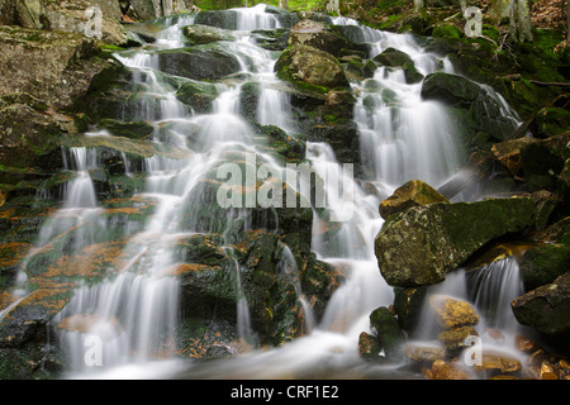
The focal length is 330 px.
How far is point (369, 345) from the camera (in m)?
4.039
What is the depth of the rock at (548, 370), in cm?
311.9
